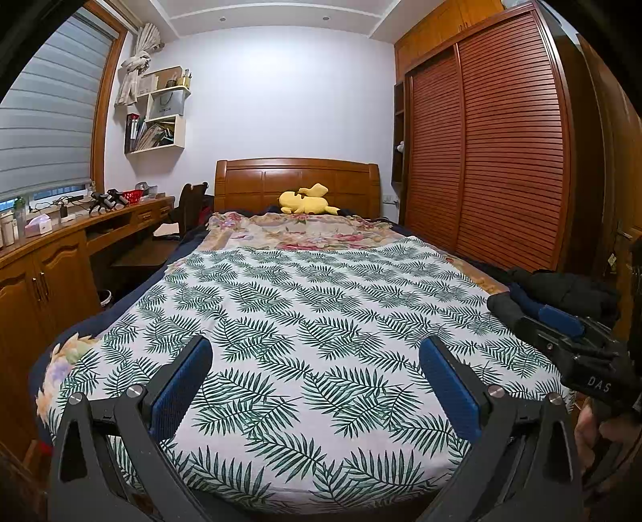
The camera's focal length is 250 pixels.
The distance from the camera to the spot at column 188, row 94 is 162.1 cm.
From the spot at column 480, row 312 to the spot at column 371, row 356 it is 42.8 cm.
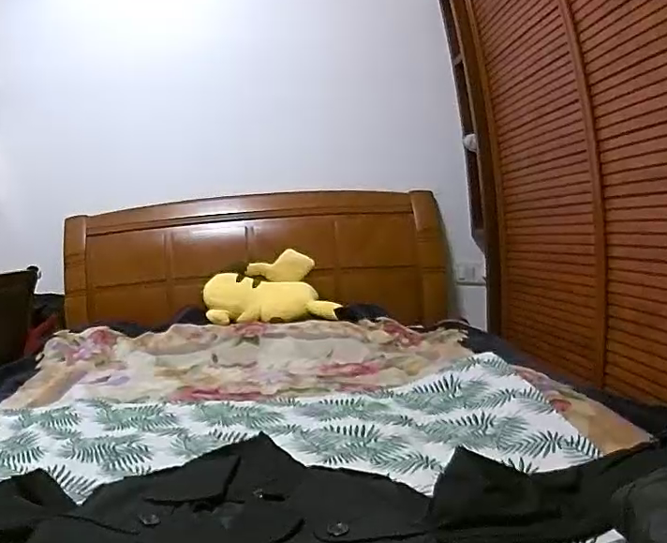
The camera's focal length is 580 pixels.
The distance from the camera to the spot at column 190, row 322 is 187.1 cm.
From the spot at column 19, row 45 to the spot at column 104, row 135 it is 61.2 cm.
